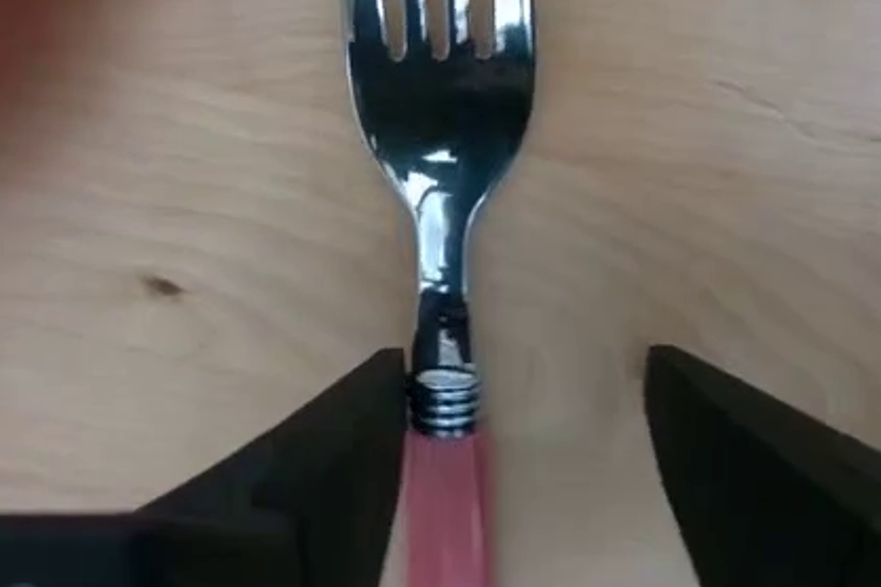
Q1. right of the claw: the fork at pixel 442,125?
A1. no

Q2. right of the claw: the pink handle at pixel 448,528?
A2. no

